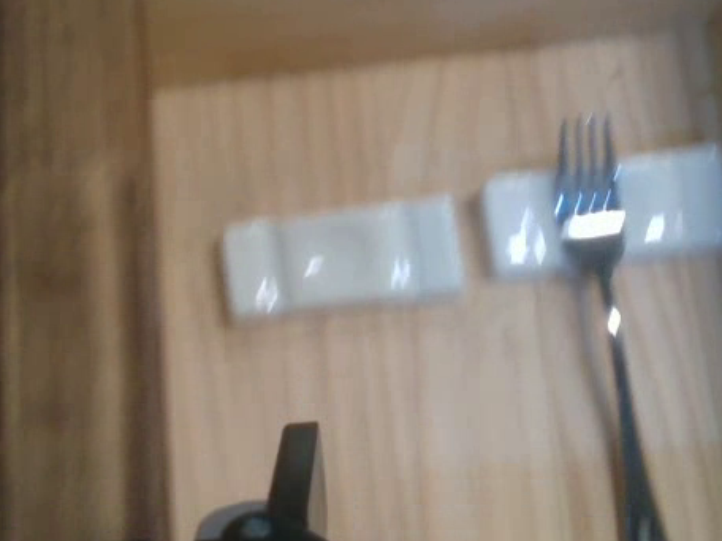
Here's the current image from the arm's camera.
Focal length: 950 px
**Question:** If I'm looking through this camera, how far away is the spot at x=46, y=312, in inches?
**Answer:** 12.8 inches

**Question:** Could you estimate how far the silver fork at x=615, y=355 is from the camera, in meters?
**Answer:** 0.416 meters

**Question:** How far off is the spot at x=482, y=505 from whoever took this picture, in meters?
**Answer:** 0.409 meters

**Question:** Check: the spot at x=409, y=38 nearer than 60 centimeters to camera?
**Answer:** Yes

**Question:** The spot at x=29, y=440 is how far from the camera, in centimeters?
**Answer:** 31.3 centimeters

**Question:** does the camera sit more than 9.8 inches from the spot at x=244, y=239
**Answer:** Yes

